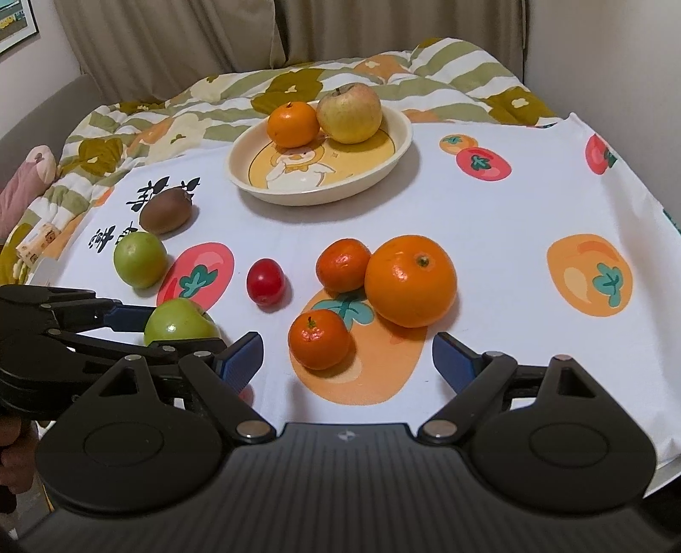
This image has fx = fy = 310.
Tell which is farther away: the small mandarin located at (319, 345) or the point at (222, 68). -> The point at (222, 68)
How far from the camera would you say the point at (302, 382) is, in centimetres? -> 18.7 centimetres
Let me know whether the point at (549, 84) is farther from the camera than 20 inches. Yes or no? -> Yes
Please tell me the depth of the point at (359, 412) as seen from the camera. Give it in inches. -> 6.7 inches
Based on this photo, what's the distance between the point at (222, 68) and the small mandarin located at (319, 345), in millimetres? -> 1450 millimetres
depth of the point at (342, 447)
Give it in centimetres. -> 5.2 centimetres
